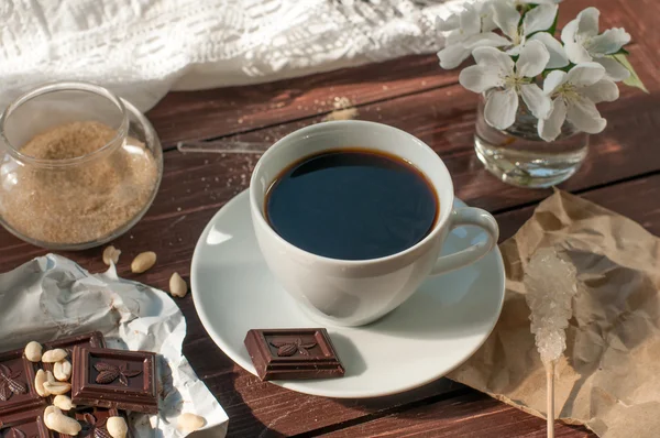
[request] how big is the chocolate square seen at 293,353 lengthwise
Give it in inches. Answer in JSON.
[reply] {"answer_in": 1.7}
[request] Which has the larger distance to the camera, the chocolate square seen at 293,353 or the glass jar seen at 528,151? Answer in JSON.
[reply] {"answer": "glass jar"}
[request] How much is the width of the white coffee cup seen at 360,276, in inches? Answer in JSON.
[reply] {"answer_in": 3.7}
[request] The white saucer seen at 360,349 — how wide is it in reality, in inches? Answer in JSON.
[reply] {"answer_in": 5.6}
[request] Please tell me the depth of the white coffee cup seen at 360,276 as seen from the camera. Give it in inches. Answer in JSON.
[reply] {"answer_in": 21.1}
